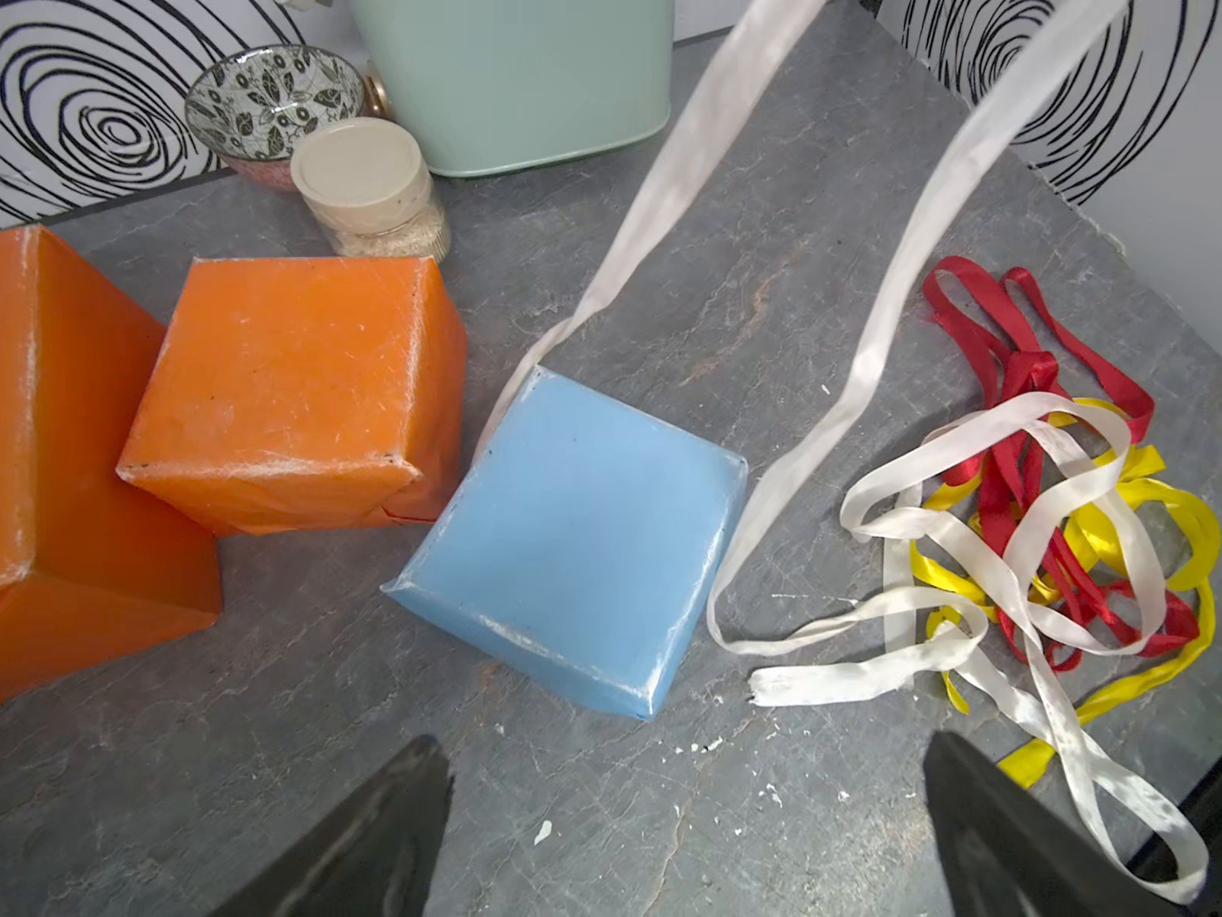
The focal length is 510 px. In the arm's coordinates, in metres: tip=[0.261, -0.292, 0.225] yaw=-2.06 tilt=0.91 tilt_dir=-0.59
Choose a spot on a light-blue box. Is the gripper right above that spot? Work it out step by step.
Light-blue box: at (582, 533)
Where the gripper would land: (632, 727)
Error right in the image ≈ -0.030 m
Error up in the image ≈ 0.082 m
Image right, in the arm's axes = (cos(yaw), sin(yaw)) = (cos(-2.06), sin(-2.06)) = (-0.470, -0.883)
Image up, in the arm's axes = (-sin(yaw), cos(yaw)) = (0.883, -0.470)
Move = error right * image right + error up * image up = -0.030 * (-0.470, -0.883) + 0.082 * (0.883, -0.470) = (0.087, -0.012) m
New position = tip + move = (0.261, -0.292) + (0.087, -0.012) = (0.348, -0.304) m
Distance to move = sqrt(0.087^2 + (-0.012)^2) = 0.088 m
Lined up (within 0.02 m)? 0.088 >= 0.02, so no
